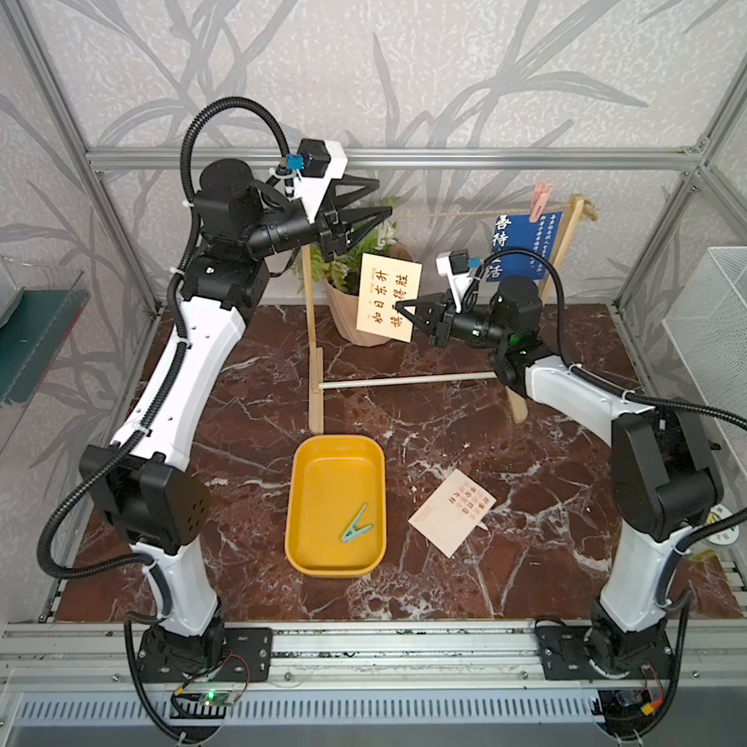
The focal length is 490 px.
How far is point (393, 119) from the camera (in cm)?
92.5
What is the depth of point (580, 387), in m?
0.612
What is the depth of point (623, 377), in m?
1.084
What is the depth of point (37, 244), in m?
0.857
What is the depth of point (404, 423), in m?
1.012
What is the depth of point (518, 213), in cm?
74.8
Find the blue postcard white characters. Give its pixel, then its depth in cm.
(537, 230), 77.6 cm
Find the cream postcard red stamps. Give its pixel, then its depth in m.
(458, 505), 0.898 m
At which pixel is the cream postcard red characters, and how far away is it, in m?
(385, 282), 0.816 m
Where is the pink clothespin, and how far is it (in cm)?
(541, 197), 71.0 cm
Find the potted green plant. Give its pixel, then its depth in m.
(340, 277), 1.006 m
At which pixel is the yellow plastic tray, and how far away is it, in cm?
(330, 479), 92.1 cm
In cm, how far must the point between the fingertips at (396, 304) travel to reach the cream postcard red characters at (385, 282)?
4.1
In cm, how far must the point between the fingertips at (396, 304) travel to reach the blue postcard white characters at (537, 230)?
25.2
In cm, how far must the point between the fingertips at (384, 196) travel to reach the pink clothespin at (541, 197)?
24.2
